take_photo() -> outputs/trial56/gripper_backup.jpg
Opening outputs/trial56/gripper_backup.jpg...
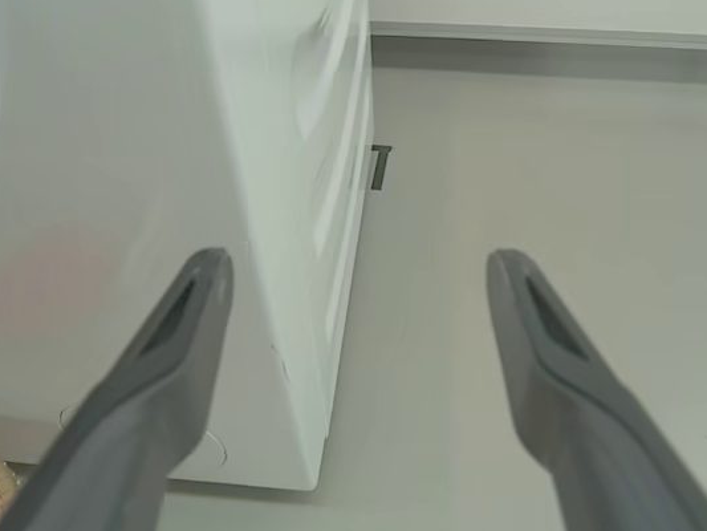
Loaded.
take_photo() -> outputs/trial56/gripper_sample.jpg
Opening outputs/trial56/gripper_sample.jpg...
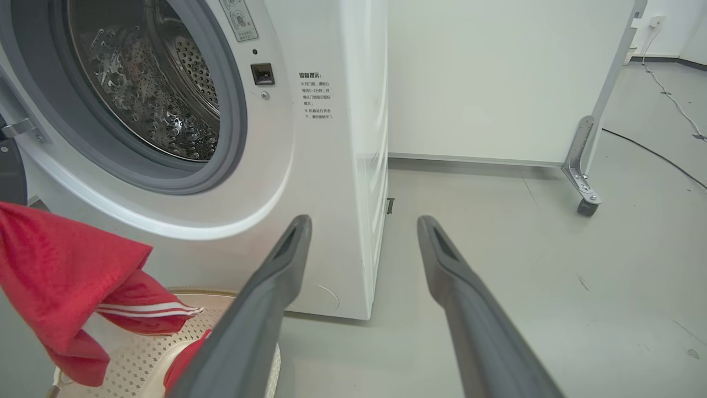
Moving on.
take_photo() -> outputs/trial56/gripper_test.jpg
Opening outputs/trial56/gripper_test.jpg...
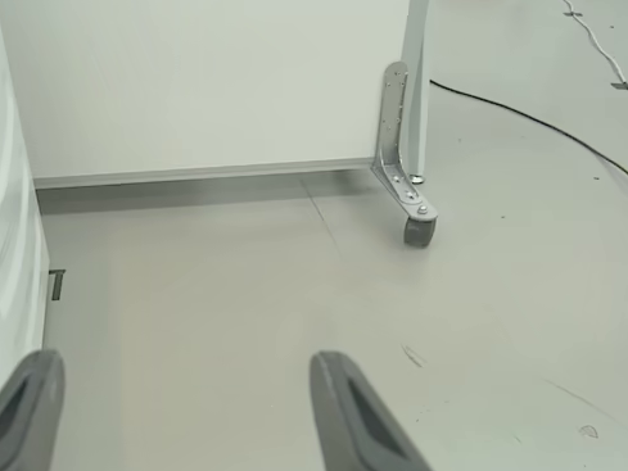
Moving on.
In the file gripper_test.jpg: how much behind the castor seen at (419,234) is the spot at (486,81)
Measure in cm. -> 66.7 cm
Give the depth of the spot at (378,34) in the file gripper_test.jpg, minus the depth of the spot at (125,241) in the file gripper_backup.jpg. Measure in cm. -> 70.5 cm
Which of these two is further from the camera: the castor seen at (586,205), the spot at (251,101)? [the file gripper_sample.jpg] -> the castor seen at (586,205)
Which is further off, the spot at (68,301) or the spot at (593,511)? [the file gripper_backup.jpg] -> the spot at (68,301)
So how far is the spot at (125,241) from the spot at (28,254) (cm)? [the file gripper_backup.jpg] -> 4.9 cm
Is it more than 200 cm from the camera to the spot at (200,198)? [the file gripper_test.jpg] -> no
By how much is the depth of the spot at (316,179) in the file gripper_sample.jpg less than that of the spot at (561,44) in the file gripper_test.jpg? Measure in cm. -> 160.8 cm
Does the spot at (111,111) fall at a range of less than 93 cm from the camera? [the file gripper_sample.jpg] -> yes
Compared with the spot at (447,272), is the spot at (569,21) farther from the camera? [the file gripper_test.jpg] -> yes
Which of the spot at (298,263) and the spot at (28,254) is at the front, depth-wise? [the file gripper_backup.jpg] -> the spot at (28,254)
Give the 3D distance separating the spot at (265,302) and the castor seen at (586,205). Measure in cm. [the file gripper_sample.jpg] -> 91.5 cm
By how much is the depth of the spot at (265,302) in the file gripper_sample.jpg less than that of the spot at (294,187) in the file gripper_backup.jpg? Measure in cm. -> 25.9 cm
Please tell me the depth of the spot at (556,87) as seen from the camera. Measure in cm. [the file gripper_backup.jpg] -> 83.3 cm
